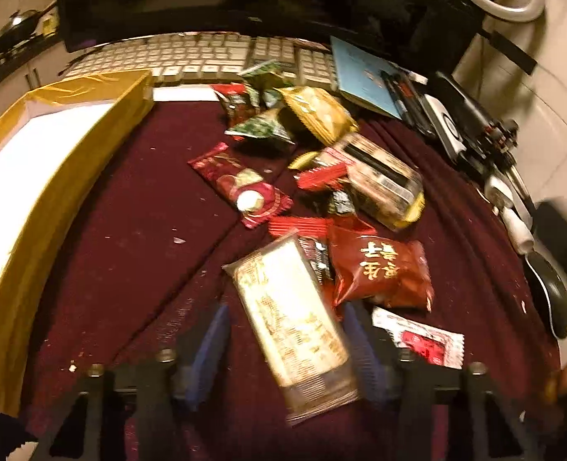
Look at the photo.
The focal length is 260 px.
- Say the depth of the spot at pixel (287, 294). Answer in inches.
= 4.9
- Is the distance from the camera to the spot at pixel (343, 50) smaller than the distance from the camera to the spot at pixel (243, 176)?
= No.
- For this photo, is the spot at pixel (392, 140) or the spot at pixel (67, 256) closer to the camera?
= spot at pixel (67, 256)
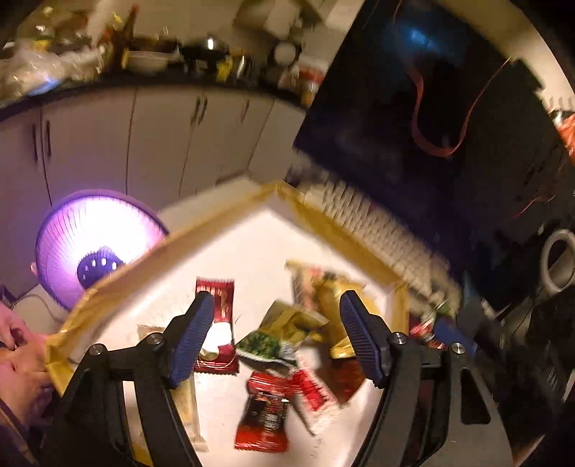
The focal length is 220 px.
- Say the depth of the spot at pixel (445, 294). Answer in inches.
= 13.0
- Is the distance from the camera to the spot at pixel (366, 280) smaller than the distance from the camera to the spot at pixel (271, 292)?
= No.
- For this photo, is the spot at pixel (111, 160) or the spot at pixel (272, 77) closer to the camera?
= spot at pixel (111, 160)
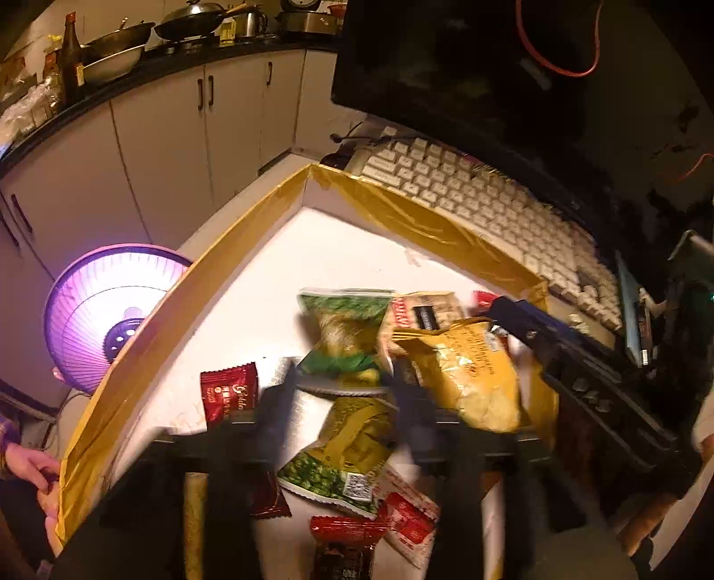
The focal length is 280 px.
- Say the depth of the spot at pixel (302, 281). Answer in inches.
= 7.4
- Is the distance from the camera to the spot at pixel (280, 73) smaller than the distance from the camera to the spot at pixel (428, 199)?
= No.
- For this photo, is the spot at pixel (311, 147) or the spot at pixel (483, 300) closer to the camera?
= spot at pixel (483, 300)
